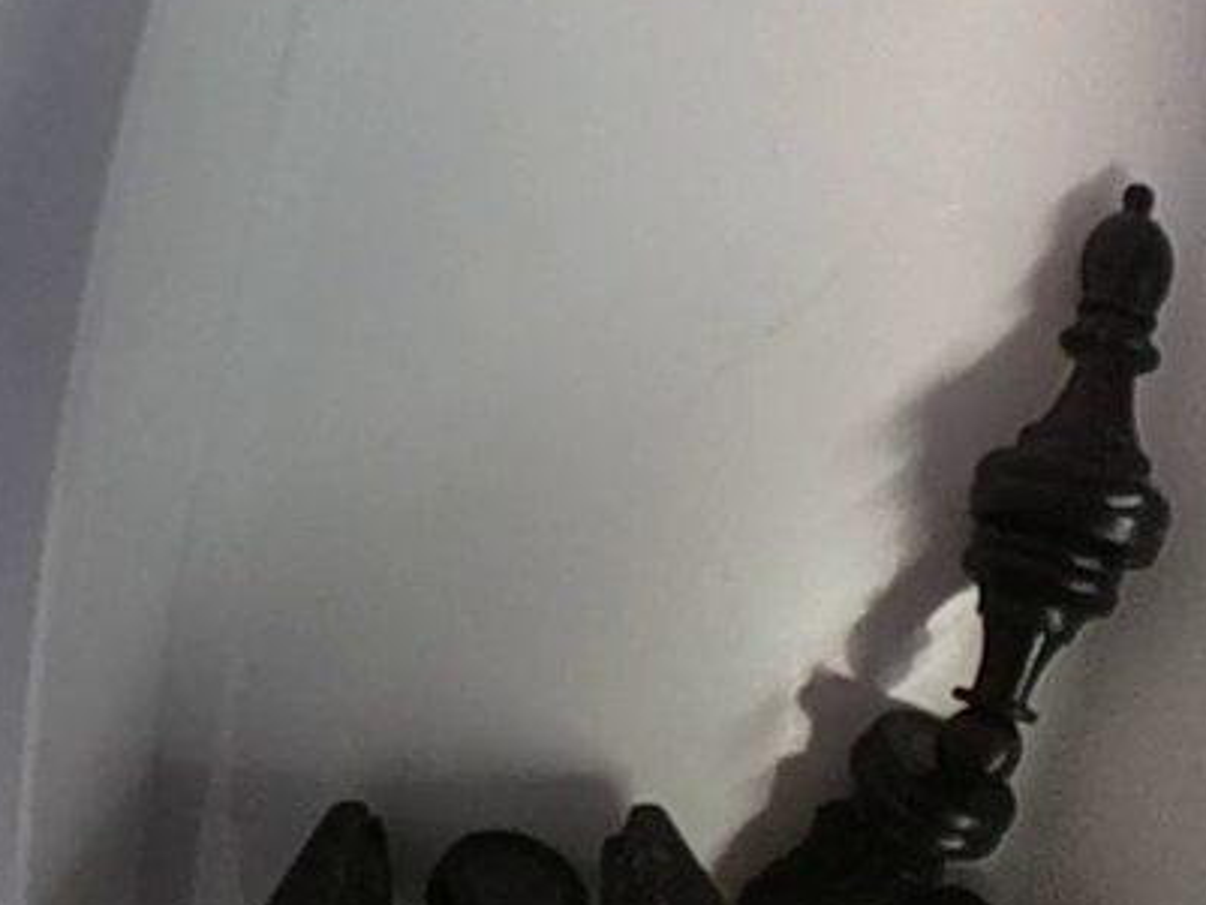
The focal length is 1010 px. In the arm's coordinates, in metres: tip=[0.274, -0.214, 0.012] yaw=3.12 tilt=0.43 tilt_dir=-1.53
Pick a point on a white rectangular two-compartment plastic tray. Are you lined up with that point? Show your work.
White rectangular two-compartment plastic tray: at (302, 178)
Where the gripper would land: (497, 850)
Error right in the picture ≈ -0.019 m
Error up in the picture ≈ 0.067 m
Picture right, in the arm's axes = (cos(yaw), sin(yaw)) = (cos(3.12), sin(3.12)) = (-1.000, 0.022)
Picture up, in the arm's axes = (-sin(yaw), cos(yaw)) = (-0.022, -1.000)
Move = error right × picture right + error up × picture up = -0.019 × (-1.000, 0.022) + 0.067 × (-0.022, -1.000) = (0.018, -0.067) m
Target = tip + move = (0.274, -0.214) + (0.018, -0.067) = (0.292, -0.281) m
Length of the move = √(0.018² + (-0.067)²) = 0.069 m
Lined up (within 0.02 m)? 0.069 ≥ 0.02, so no
